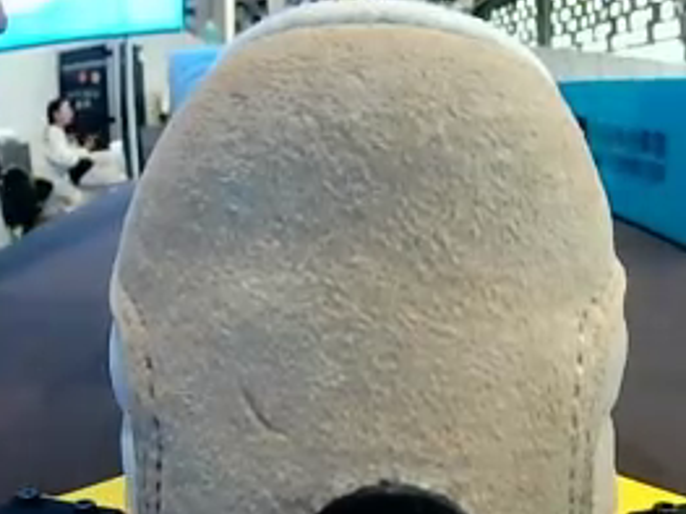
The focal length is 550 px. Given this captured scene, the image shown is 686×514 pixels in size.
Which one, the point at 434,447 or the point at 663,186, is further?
the point at 663,186

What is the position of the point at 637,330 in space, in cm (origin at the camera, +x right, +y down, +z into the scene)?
(15.3, 3.8, 25.5)

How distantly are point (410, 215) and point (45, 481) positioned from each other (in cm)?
16.5

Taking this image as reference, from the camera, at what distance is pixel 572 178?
74 millimetres

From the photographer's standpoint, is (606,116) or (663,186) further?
(606,116)

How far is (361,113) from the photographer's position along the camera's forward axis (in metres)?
0.070

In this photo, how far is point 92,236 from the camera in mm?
531

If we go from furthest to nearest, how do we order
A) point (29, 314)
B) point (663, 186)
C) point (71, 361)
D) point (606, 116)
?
point (606, 116) → point (663, 186) → point (29, 314) → point (71, 361)

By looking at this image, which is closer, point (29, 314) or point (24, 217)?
point (29, 314)

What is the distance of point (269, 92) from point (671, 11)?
7.304m

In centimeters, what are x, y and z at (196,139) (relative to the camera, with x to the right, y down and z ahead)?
(-2.1, -1.6, 7.4)

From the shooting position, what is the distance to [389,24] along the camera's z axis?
0.074m

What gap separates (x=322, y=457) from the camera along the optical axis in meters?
0.064

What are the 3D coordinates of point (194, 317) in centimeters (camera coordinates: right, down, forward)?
(-2.0, 0.8, 7.2)

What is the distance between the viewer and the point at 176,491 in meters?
0.069

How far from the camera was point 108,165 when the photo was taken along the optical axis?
368.5cm

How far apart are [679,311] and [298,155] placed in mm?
286

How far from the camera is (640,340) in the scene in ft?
0.798

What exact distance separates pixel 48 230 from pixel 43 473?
0.480 m

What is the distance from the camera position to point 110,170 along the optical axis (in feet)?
12.059

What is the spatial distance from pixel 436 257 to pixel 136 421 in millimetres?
48

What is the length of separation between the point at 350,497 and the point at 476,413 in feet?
0.061

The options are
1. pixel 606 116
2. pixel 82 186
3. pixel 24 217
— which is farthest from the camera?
pixel 82 186
